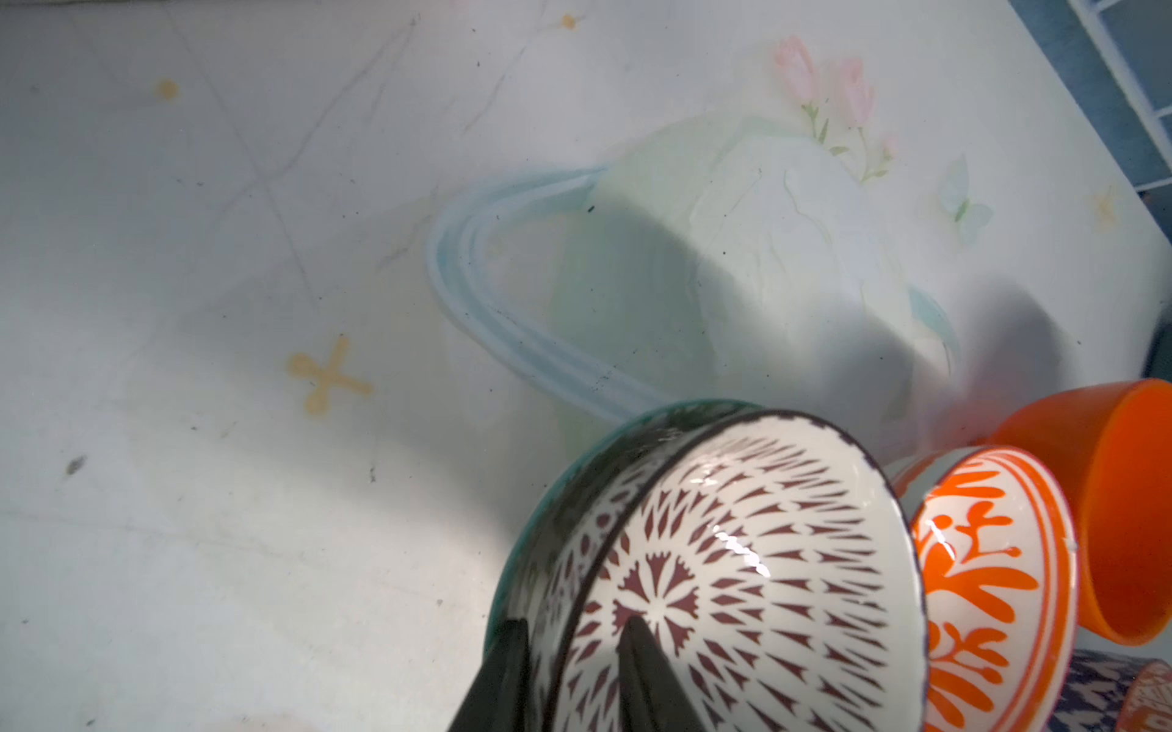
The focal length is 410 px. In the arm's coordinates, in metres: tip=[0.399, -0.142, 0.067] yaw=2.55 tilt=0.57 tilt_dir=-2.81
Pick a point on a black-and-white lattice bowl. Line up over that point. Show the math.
Black-and-white lattice bowl: at (730, 570)
Going straight down, the gripper lands at: (517, 536)
Error right in the picture ≈ 0.069 m
Error up in the picture ≈ -0.009 m
Picture right, in the arm's axes = (cos(yaw), sin(yaw)) = (cos(2.55), sin(2.55)) = (-0.830, 0.558)
Picture up, in the arm's axes = (-sin(yaw), cos(yaw)) = (-0.558, -0.830)
Move = error right · picture right + error up · picture up = 0.069 · (-0.830, 0.558) + (-0.009) · (-0.558, -0.830) = (-0.052, 0.046) m
New position = tip + move = (0.399, -0.142) + (-0.052, 0.046) = (0.347, -0.096) m
Distance to move = √((-0.052)² + 0.046²) = 0.069 m
Already lined up (within 0.02 m)? 0.069 ≥ 0.02, so no
